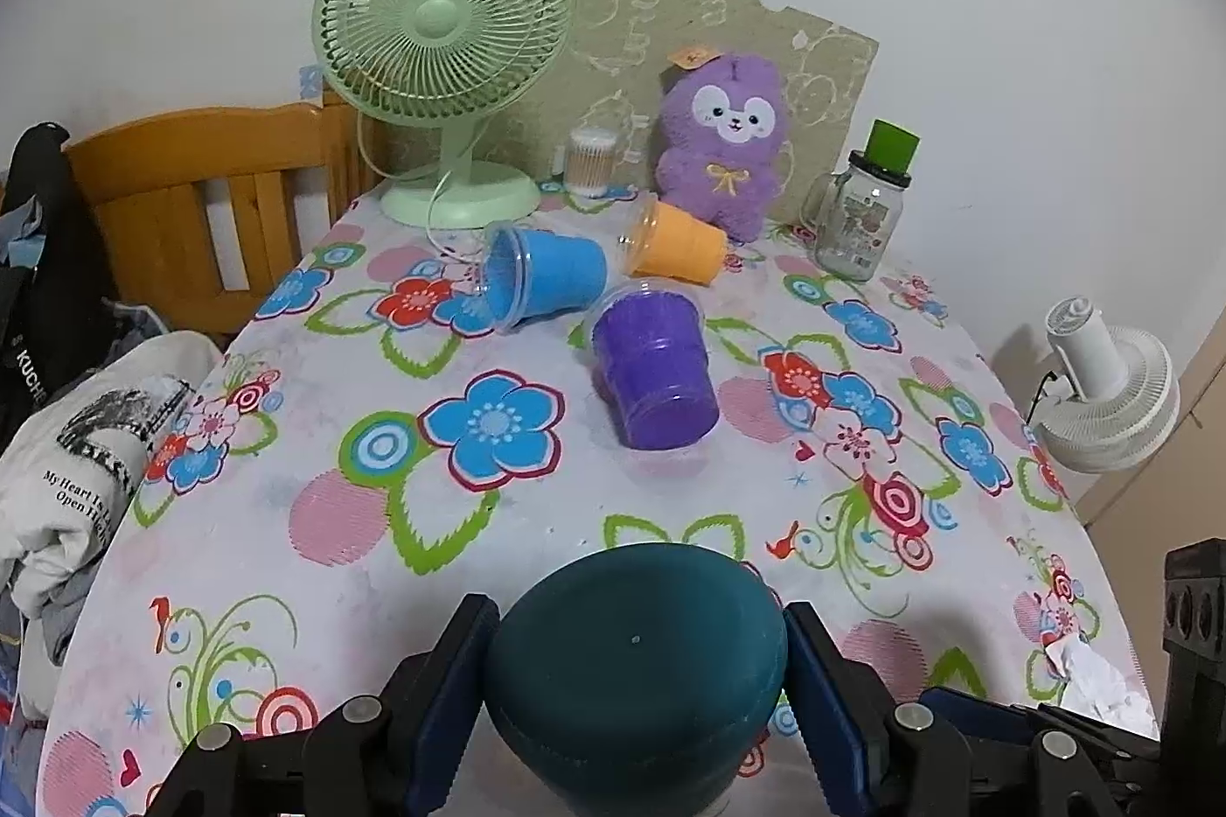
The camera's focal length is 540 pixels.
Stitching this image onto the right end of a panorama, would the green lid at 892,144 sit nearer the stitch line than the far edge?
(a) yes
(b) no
b
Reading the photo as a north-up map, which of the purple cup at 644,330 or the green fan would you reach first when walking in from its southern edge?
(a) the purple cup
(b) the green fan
a
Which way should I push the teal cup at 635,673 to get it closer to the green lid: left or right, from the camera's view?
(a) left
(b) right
b
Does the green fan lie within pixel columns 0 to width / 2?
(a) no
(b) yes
b
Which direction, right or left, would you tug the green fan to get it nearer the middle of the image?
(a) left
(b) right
b
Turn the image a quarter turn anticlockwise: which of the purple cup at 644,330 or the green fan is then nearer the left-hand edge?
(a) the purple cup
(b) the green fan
b
